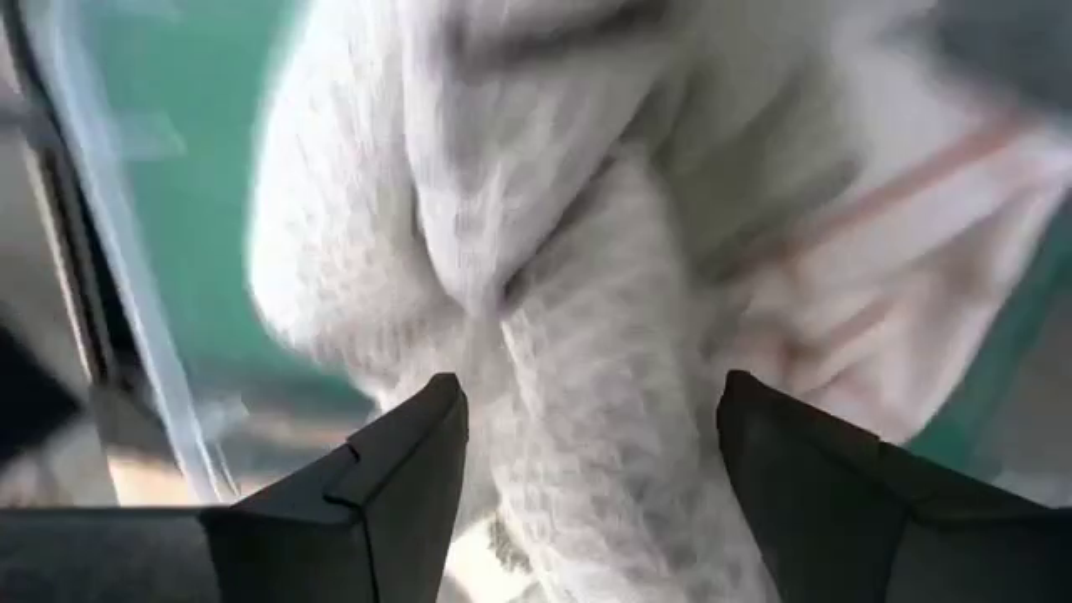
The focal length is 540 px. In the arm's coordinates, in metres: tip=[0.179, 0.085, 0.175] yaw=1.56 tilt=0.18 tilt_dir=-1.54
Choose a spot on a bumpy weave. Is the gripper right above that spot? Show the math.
Bumpy weave: pixel (553, 337)
Spot straight below the gripper: (590, 400)
Offset right in the picture: about -0.008 m
Offset up in the picture: about 0.012 m
Picture right, in the arm's axes = (cos(yaw), sin(yaw)) = (cos(1.56), sin(1.56)) = (0.011, 1.000)
Picture up, in the arm's axes = (-sin(yaw), cos(yaw)) = (-1.000, 0.011)
Move = offset right * picture right + offset up * picture up = -0.008 * (0.011, 1.000) + 0.012 * (-1.000, 0.011) = (-0.012, -0.008) m
New position = tip + move = (0.179, 0.085) + (-0.012, -0.008) = (0.167, 0.077) m
Distance to move = sqrt((-0.012)^2 + (-0.008)^2) = 0.014 m
Lined up (within 0.02 m)? 0.014 < 0.02, so yes
